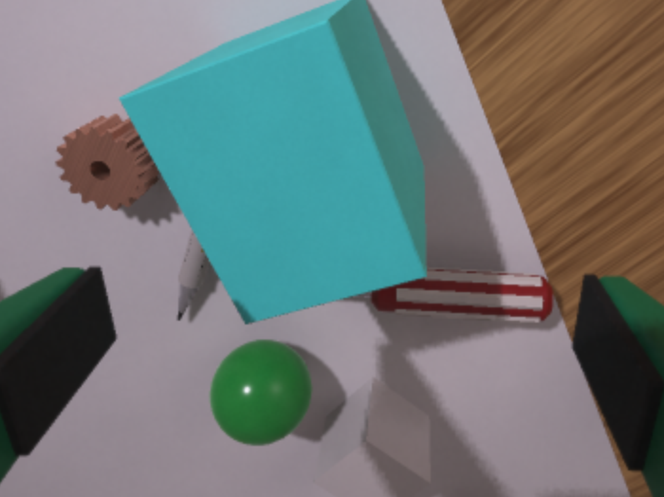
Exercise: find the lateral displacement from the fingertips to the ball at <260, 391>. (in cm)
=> About 4.1 cm to the left, I think.
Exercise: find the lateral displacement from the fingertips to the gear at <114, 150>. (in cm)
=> About 9.1 cm to the left, I think.
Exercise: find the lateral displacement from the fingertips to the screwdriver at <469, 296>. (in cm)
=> About 4.0 cm to the right, I think.
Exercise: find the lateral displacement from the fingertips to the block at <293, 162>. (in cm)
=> About 1.3 cm to the left, I think.
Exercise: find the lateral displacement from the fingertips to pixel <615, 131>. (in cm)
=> About 9.1 cm to the right, I think.
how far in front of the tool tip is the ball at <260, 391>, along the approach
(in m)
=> Around 0.073 m forward.
